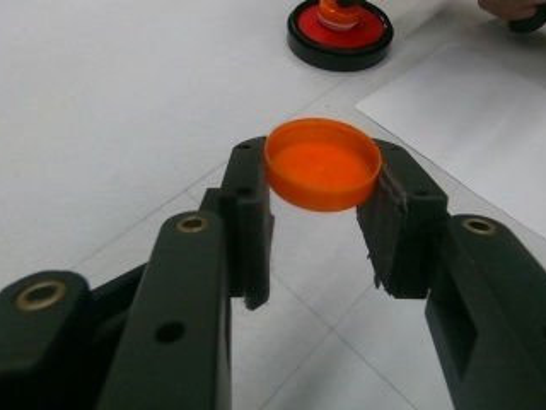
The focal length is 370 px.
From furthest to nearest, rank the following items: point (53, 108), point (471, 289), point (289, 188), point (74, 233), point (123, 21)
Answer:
point (123, 21) > point (53, 108) > point (74, 233) > point (289, 188) > point (471, 289)

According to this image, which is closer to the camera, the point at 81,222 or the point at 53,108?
the point at 81,222

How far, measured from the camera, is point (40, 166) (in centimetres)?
18.2

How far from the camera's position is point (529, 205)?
0.172 meters

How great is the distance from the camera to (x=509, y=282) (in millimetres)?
61

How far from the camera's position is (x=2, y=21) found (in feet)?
0.825

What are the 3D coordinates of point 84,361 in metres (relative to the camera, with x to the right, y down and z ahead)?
(-0.031, 0.026, 0.062)

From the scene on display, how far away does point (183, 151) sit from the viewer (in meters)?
0.189

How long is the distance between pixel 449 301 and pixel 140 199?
13.8cm

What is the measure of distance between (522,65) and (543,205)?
0.117 metres

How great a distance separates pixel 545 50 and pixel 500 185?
14.0cm

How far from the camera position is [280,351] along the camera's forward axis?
134 mm

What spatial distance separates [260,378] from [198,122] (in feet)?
0.435

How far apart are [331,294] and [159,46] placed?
0.191 meters

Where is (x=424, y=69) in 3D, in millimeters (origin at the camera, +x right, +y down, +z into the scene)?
(97, -87, 231)

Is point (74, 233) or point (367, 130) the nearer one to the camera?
point (74, 233)

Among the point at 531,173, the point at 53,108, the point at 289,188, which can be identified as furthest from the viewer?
the point at 53,108

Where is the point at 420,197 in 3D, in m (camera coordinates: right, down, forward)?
(0.033, -0.002, 0.082)

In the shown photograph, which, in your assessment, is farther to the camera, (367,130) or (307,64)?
(307,64)

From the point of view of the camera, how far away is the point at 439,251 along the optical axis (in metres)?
0.081

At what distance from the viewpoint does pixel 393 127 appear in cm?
20.1

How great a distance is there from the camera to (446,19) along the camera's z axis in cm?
26.5
